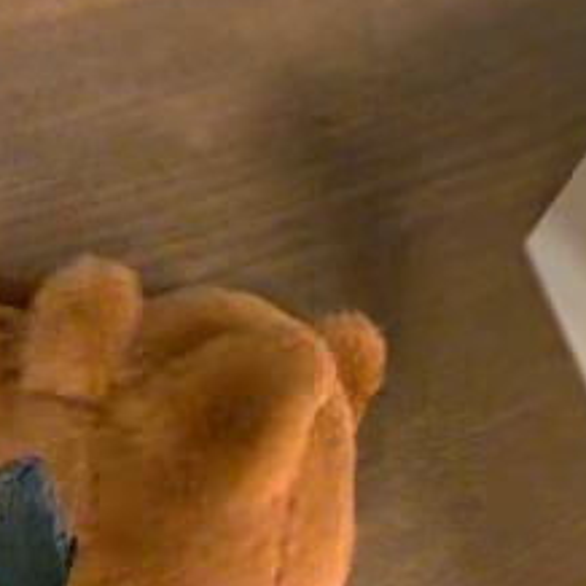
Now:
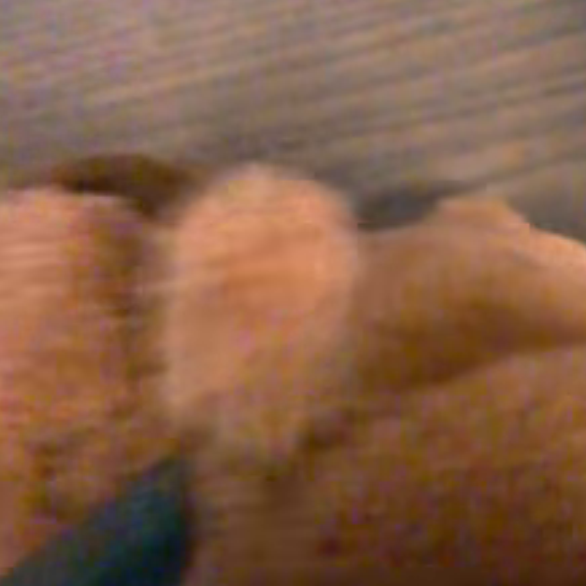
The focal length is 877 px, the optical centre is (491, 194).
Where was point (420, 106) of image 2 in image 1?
[160, 231]
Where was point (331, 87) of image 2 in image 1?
[95, 223]
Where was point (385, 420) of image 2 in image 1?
[162, 366]
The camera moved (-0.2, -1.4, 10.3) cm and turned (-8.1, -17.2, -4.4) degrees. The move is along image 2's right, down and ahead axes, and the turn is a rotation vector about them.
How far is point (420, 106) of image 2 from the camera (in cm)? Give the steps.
Same point in image 1: (160, 231)
Lens distortion: small
With the camera's turn undone = (160, 231) rotated by (8.1, 17.2, 4.4) degrees = (440, 93)
Shift in x = 440 - 420 = 20 px
Pixels from centre = 440 - 491 = -51 px
Depth = (focal length * move right - pixels from centre * move ahead) / shift = (877 * (-0.2) - (-51) * 10.3) / 20 = (-175.4 - (-525.3)) / 20 = 349.9 / 20 = 17.5 cm
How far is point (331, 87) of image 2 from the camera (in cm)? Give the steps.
Same point in image 1: (95, 223)
Lens distortion: small
With the camera's turn undone = (95, 223) rotated by (8.1, 17.2, 4.4) degrees = (384, 82)
Shift in x = 384 - 331 = 53 px
Pixels from centre = 384 - 491 = -107 px
Depth = (focal length * move right - pixels from centre * move ahead) / shift = (877 * (-0.2) - (-107) * 10.3) / 53 = (-175.4 - (-1102.1)) / 53 = 926.7 / 53 = 17.5 cm
